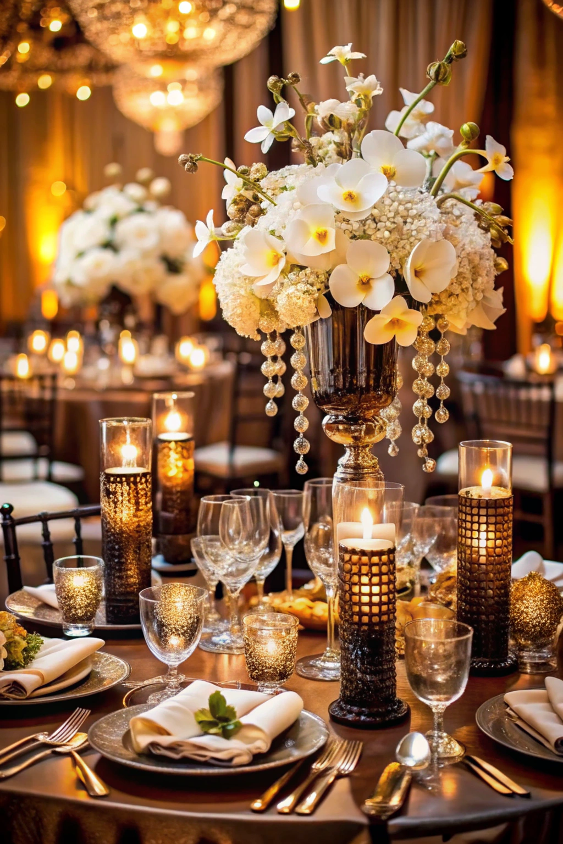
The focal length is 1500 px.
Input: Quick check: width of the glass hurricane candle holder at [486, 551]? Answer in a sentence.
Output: Measured across, the glass hurricane candle holder at [486, 551] comes to 0.07 m.
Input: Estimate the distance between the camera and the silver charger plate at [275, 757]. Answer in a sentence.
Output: By my estimate, the silver charger plate at [275, 757] is 1.74 m from the camera.
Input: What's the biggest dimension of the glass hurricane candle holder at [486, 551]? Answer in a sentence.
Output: At full length, the glass hurricane candle holder at [486, 551] measures close to 0.32 m.
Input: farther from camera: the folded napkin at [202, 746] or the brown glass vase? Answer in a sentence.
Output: Of the two, the folded napkin at [202, 746] and the brown glass vase, the farther is the brown glass vase.
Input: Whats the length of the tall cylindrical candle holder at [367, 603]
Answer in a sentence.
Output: Along its longest axis, the tall cylindrical candle holder at [367, 603] measures 0.31 m.
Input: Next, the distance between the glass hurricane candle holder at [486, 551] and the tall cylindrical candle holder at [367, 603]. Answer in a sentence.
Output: The real-world distance between the glass hurricane candle holder at [486, 551] and the tall cylindrical candle holder at [367, 603] is approximately 0.25 m.
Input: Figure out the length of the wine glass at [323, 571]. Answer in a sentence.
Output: At full length, the wine glass at [323, 571] measures close to 0.29 m.
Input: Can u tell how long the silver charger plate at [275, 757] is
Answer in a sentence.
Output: The maximum extent of the silver charger plate at [275, 757] is roughly 0.27 m.
